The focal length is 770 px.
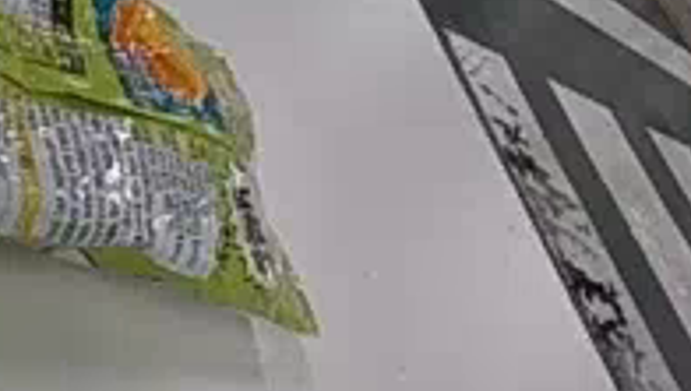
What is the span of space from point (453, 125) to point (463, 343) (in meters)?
0.212

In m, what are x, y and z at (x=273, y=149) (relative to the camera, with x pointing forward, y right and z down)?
(0.416, -0.040, -0.024)

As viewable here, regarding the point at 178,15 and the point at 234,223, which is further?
the point at 178,15

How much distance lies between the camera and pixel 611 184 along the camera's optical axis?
326.6 centimetres

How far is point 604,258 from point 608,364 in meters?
0.552

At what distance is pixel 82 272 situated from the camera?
283mm

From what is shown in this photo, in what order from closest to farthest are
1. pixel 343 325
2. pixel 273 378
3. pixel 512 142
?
pixel 273 378
pixel 343 325
pixel 512 142

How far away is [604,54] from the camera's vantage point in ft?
14.672

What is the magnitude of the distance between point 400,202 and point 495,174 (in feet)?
0.463

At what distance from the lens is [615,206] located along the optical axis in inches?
123.54

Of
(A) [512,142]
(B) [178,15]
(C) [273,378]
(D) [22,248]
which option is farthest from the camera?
(A) [512,142]

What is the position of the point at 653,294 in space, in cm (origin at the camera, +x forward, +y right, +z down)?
(289.2, 111.0, 36.6)

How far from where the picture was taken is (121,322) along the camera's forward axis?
282mm

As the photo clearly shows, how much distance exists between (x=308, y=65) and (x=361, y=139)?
2.32 inches

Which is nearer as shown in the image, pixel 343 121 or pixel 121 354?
pixel 121 354

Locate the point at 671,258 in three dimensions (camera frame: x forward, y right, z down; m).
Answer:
(3.235, 1.305, 0.265)

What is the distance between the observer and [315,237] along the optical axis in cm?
39.5

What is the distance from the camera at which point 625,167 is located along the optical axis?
11.525 feet

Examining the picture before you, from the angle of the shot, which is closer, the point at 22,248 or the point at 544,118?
the point at 22,248

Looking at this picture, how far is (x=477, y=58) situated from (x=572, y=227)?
30.61 inches

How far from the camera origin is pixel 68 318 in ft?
0.875

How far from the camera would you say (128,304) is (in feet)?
0.950

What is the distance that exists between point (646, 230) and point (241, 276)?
125.75 inches
